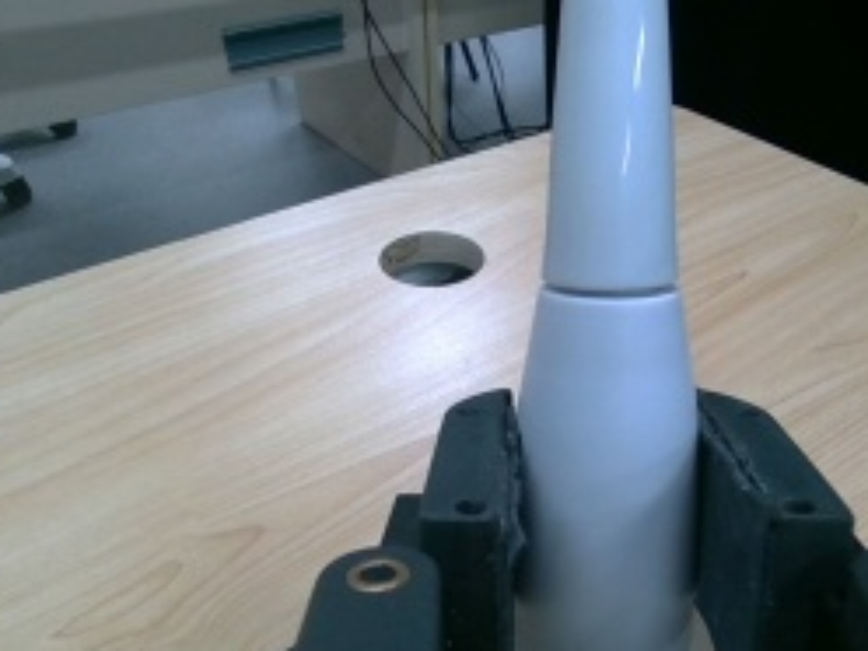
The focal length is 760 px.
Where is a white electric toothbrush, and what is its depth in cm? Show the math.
Location: (607, 407)
Endpoints: (519, 412), (694, 414)
Size in the image = sqrt((694 - 519)**2 + (414 - 412)**2) = 175 px
Actual size ~ 2.1 cm
Depth = focal length * actual size / size in the image = 760 * 2.1 / 175 = 9.1 cm
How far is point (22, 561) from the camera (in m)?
0.224
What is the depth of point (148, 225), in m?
1.529
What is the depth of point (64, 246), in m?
1.462
